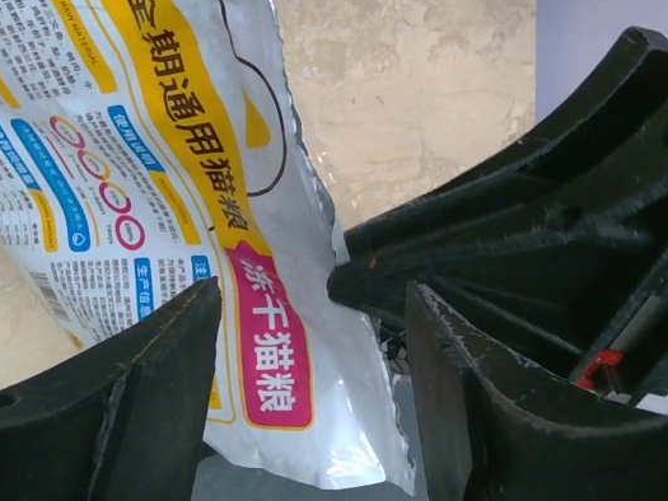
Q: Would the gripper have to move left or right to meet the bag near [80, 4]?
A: left
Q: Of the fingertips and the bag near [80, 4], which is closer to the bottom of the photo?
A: the fingertips
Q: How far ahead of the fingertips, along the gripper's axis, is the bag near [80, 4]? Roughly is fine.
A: 4 inches
